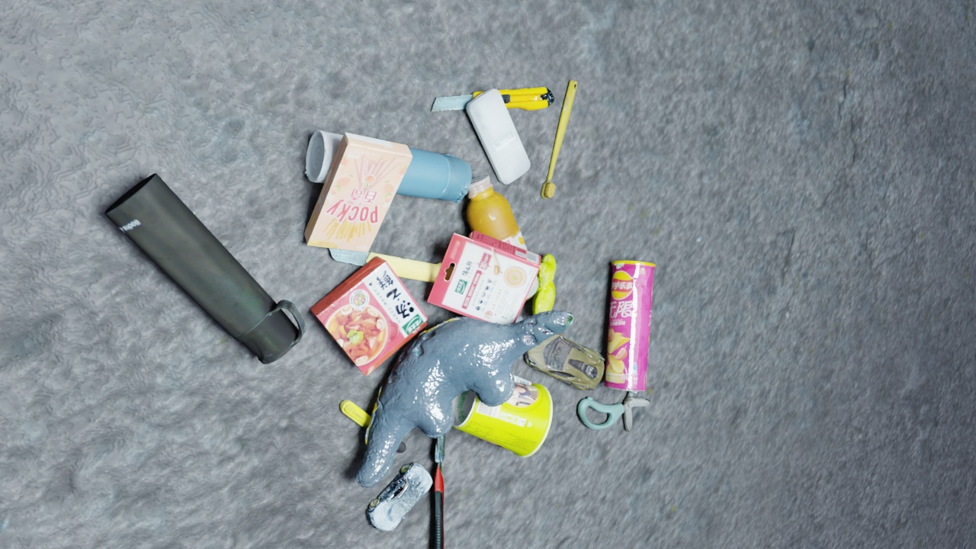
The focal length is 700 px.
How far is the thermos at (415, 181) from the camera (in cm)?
91.0
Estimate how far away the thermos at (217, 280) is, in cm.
78.9
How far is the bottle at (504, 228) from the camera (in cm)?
100.9
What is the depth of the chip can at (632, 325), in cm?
115.9
